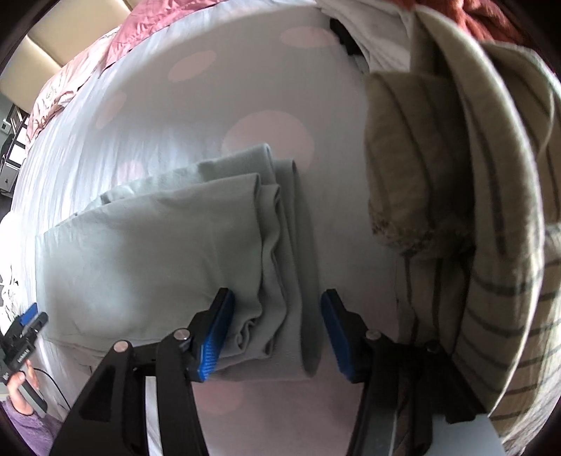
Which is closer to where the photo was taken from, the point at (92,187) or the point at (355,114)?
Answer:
the point at (355,114)
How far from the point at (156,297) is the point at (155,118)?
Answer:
approx. 16.6 cm
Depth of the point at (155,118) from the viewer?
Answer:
approx. 16.5 cm
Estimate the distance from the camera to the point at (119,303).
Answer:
approx. 13.7 cm
